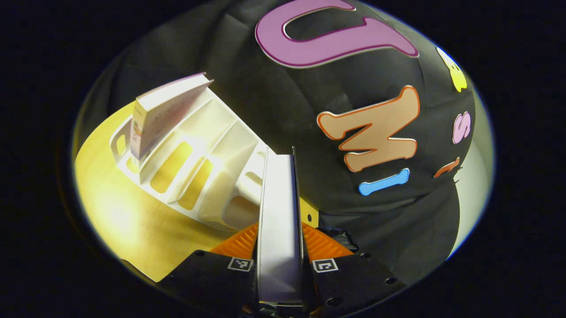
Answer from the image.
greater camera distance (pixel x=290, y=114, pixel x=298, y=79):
Pixel x=290, y=114.
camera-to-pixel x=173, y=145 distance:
30 cm.
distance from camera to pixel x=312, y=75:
30 cm.
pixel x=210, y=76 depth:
33 cm.
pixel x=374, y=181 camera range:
58 cm.
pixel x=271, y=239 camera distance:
10 cm.
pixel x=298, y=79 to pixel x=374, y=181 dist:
60 cm.
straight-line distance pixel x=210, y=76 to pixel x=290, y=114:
30 cm.
